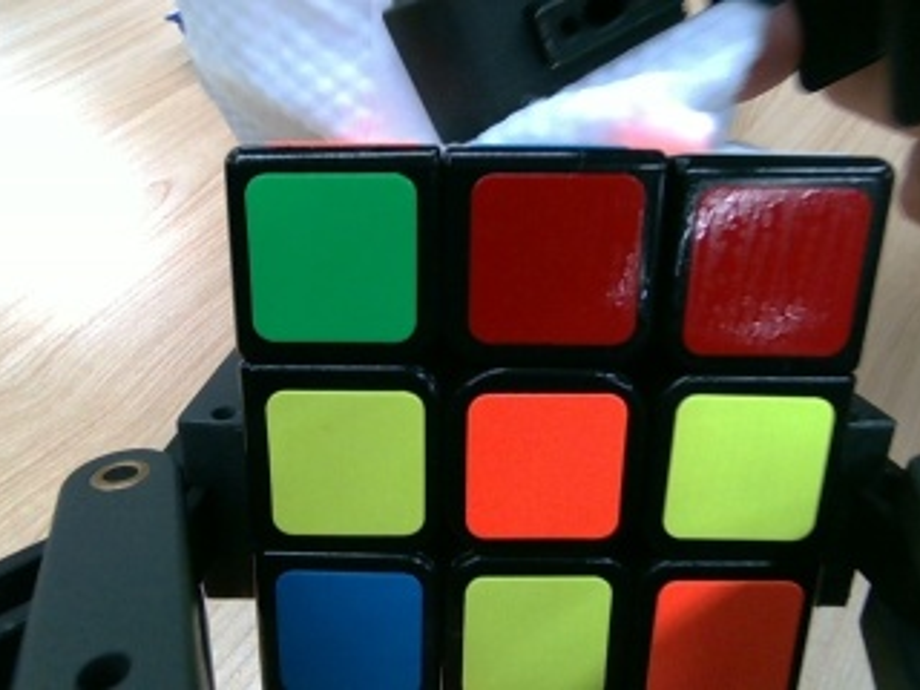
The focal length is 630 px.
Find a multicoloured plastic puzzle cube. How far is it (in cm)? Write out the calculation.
Pixel: (553, 323)
Opposite edges: (248, 418), (843, 418)
Apparent span = 843 - 248 = 595 px
Actual span ~ 6.4 cm
Depth = focal length * actual span / apparent span = 630 * 6.4 / 595 = 6.8 cm
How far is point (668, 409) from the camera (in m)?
0.07
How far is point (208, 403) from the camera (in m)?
0.08
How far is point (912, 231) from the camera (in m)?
0.24
